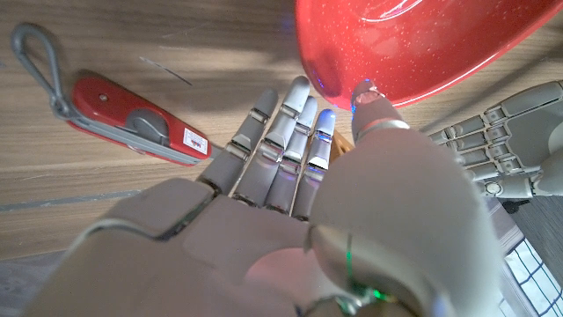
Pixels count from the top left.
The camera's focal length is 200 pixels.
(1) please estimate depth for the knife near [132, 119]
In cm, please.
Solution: ~15.3 centimetres.
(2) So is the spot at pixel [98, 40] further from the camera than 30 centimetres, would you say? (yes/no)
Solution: No.
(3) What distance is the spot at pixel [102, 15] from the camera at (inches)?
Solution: ~4.5 inches.
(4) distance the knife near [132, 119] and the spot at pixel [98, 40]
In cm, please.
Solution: ~4.9 centimetres.
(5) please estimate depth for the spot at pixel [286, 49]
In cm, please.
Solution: ~15.7 centimetres.
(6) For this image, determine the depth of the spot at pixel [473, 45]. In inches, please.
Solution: ~5.3 inches.
